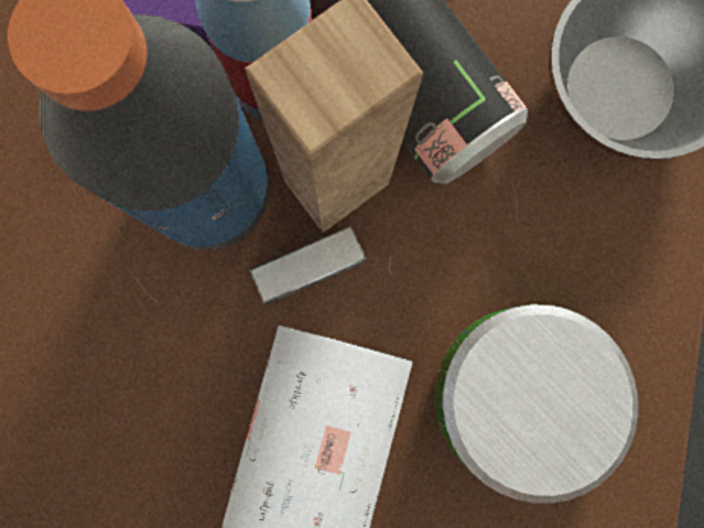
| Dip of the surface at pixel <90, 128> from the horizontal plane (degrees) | 64 |
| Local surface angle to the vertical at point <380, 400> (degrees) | 48 |
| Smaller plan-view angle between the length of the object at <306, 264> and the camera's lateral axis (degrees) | 24 |
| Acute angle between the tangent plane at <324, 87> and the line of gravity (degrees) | 90 |
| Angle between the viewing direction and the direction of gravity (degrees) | 6 |
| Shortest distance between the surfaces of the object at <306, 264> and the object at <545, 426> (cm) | 5.7 |
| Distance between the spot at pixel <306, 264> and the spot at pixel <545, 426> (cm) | 12.7 |
